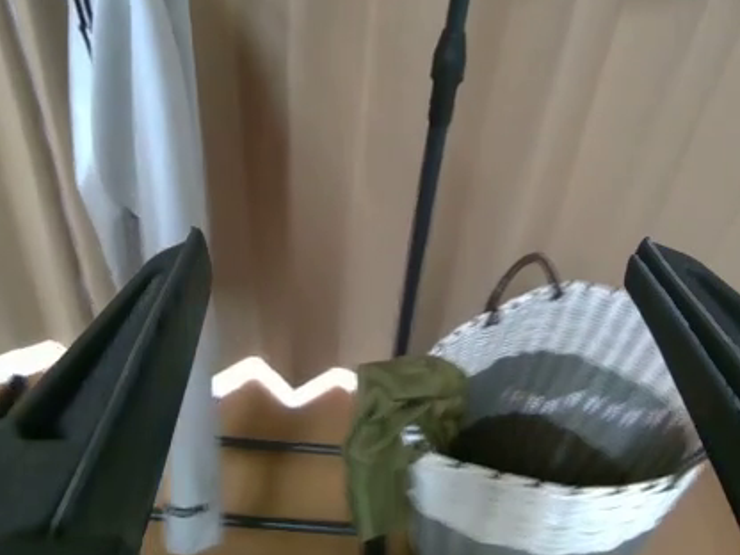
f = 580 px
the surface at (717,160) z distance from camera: 36.5 inches
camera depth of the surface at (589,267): 41.7 inches
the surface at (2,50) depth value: 30.7 inches
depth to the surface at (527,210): 38.3 inches
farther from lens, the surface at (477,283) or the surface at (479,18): the surface at (477,283)
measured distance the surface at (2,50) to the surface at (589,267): 38.6 inches
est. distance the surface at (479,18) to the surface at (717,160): 18.3 inches
